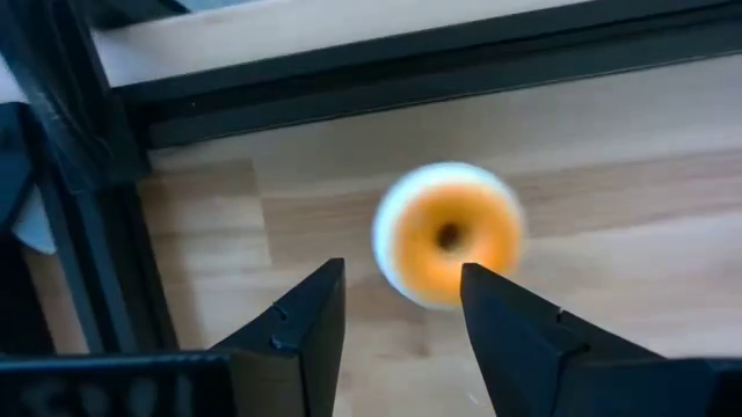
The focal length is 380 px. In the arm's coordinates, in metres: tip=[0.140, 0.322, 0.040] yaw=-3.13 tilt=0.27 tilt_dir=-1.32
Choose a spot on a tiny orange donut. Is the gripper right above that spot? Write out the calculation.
Tiny orange donut: at (449, 236)
Where the gripper would land: (406, 253)
Error right in the image ≈ 0.017 m
Error up in the image ≈ 0.006 m
Image right, in the arm's axes = (cos(yaw), sin(yaw)) = (cos(-3.13), sin(-3.13)) = (-1.000, -0.012)
Image up, in the arm's axes = (-sin(yaw), cos(yaw)) = (0.012, -1.000)
Move = error right × image right + error up × image up = 0.017 × (-1.000, -0.012) + 0.006 × (0.012, -1.000) = (-0.017, -0.006) m
New position = tip + move = (0.140, 0.322) + (-0.017, -0.006) = (0.123, 0.316) m
Distance to move = √((-0.017)² + (-0.006)²) = 0.018 m
Lined up (within 0.02 m)? 0.018 < 0.02, so yes
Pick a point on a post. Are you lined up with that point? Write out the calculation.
Post: at (70, 196)
Where the gripper would land: (406, 253)
Error right in the image ≈ -0.140 m
Error up in the image ≈ 0.022 m
Image right, in the arm's axes = (cos(yaw), sin(yaw)) = (cos(-3.13), sin(-3.13)) = (-1.000, -0.012)
Image up, in the arm's axes = (-sin(yaw), cos(yaw)) = (0.012, -1.000)
Move = error right × image right + error up × image up = -0.140 × (-1.000, -0.012) + 0.022 × (0.012, -1.000) = (0.140, -0.020) m
New position = tip + move = (0.140, 0.322) + (0.140, -0.020) = (0.280, 0.302) m
Distance to move = √(0.140² + (-0.020)²) = 0.141 m
Lined up (within 0.02 m)? 0.141 ≥ 0.02, so no
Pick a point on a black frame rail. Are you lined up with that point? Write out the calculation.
Black frame rail: at (349, 93)
Where the gripper would land: (406, 253)
Error right in the image ≈ -0.023 m
Error up in the image ≈ 0.064 m
Image right, in the arm's axes = (cos(yaw), sin(yaw)) = (cos(-3.13), sin(-3.13)) = (-1.000, -0.012)
Image up, in the arm's axes = (-sin(yaw), cos(yaw)) = (0.012, -1.000)
Move = error right × image right + error up × image up = -0.023 × (-1.000, -0.012) + 0.064 × (0.012, -1.000) = (0.024, -0.064) m
New position = tip + move = (0.140, 0.322) + (0.024, -0.064) = (0.164, 0.258) m
Distance to move = √(0.024² + (-0.064)²) = 0.068 m
Lined up (within 0.02 m)? 0.068 ≥ 0.02, so no
